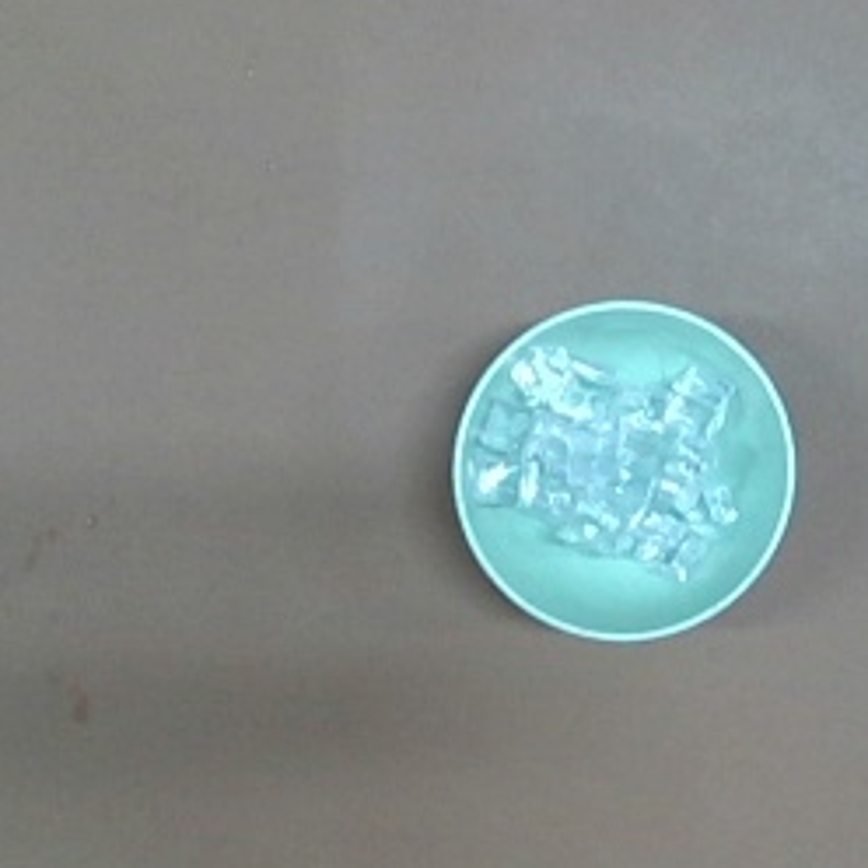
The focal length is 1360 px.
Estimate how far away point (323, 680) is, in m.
0.600
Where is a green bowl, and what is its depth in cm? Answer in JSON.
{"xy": [600, 596], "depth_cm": 56.7}
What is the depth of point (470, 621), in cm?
59.7
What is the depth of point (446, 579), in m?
0.594
